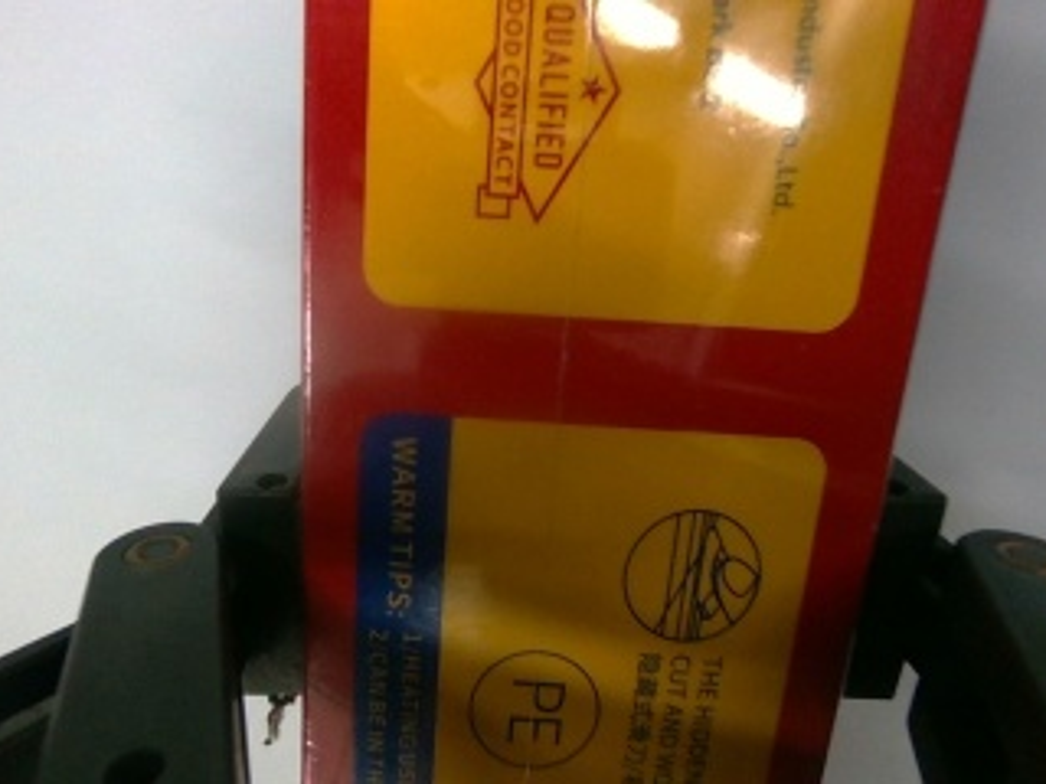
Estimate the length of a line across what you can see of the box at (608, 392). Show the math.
Actual size ≈ 5.2 cm
Edge pixels: (305, 392), (900, 392)
Size in the image = 900 − 305 = 595 px
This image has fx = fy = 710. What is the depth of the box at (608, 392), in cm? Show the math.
Distance from the camera = focal length × actual size ÷ size in the image = 710 × 5.2 ÷ 595 = 6.2 cm
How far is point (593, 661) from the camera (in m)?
0.070
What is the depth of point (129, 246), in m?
0.138
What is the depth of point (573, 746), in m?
0.072
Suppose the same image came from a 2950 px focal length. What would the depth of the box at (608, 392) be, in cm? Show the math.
Distance from the camera = focal length × actual size ÷ size in the image = 2950 × 5.2 ÷ 595 = 25.8 cm
